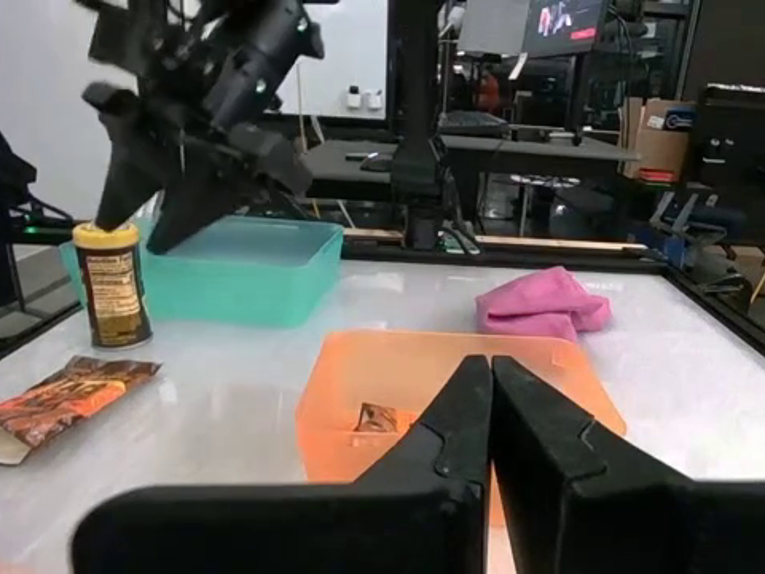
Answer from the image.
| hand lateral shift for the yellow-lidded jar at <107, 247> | 11.0 inches left. |
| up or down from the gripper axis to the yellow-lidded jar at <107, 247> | Down. |
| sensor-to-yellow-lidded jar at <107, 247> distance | 16.3 inches. |
